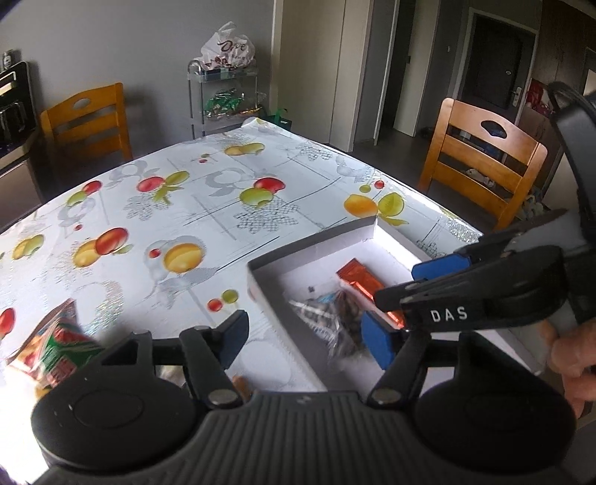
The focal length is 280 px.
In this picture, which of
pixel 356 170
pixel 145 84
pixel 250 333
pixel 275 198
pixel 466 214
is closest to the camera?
pixel 250 333

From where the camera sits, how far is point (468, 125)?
78.5cm

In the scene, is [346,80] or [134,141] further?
[346,80]

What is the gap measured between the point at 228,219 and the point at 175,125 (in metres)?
1.229

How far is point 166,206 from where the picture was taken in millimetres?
412

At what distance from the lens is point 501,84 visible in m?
2.428

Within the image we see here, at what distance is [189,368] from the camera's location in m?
0.071

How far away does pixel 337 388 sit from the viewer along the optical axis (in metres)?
0.226

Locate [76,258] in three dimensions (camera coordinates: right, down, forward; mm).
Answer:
(-340, 15, 312)

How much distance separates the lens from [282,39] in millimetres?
1570

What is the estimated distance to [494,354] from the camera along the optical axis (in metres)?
0.070

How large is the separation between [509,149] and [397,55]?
2.473 m

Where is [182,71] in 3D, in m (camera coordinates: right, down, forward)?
(-0.616, -0.910, 1.111)

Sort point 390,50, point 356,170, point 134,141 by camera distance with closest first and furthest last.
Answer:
point 356,170, point 134,141, point 390,50

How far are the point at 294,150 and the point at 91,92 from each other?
1080mm

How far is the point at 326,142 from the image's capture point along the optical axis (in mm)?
2550

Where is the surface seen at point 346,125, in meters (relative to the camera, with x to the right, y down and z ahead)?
(0.408, -1.135, 2.340)

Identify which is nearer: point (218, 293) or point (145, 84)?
point (218, 293)

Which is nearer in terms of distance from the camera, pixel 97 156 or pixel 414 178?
pixel 97 156

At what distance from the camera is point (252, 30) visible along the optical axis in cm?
119.9

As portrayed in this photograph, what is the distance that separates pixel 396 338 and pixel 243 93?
1519mm

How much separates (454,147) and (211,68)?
1108 millimetres

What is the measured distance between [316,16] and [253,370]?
2369 millimetres
